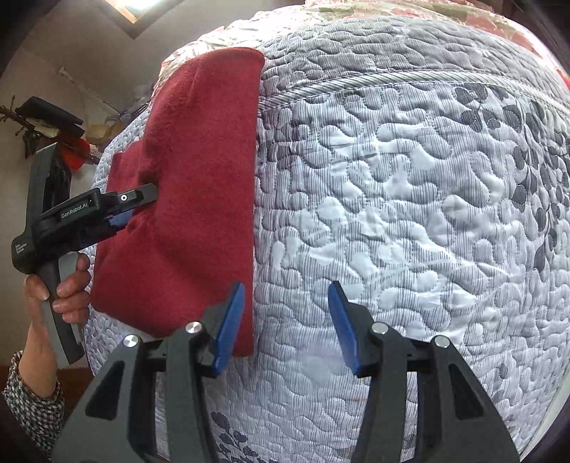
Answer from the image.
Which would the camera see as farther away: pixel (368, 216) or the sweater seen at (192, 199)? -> It would be pixel (368, 216).
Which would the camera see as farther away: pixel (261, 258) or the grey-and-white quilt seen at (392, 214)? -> It would be pixel (261, 258).
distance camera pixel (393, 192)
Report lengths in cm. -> Approximately 20.7 cm.
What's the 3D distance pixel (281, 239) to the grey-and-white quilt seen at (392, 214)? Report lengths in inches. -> Just about 5.1 in.
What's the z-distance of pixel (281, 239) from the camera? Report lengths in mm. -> That's 257 mm.
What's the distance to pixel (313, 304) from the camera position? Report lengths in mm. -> Estimated at 227 mm.
